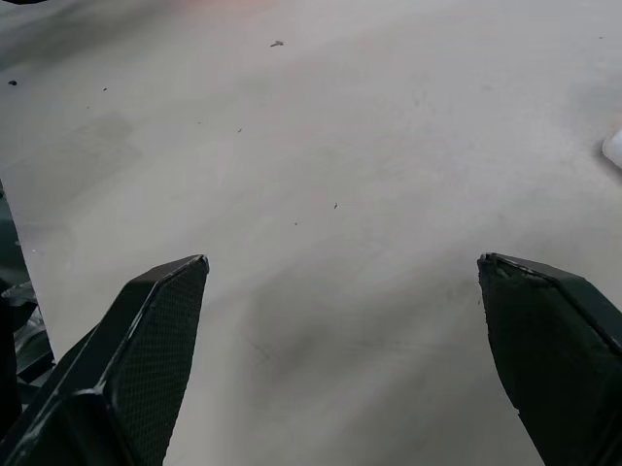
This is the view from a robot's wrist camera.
1. Tell me the distance from the camera to point (333, 420). In mm, please. Leave out the unit.
107
2. Give me the depth of point (19, 235). In mm, please. Leave out the unit.
186
3. What's the z-distance of point (384, 223) from the camera, in mm? Leave out the unit.
146
4. Point (19, 235) to point (89, 125), how far, in mm? Leave out the unit.
82
5. Between point (266, 400) and point (384, 223), what's the distance, in mm? Leave out the unit.
75
6. What is the depth value of point (116, 368), in mm? Leave out the unit.
57
7. Identify the one closer to the camera: point (266, 400) or point (89, 125).
point (266, 400)
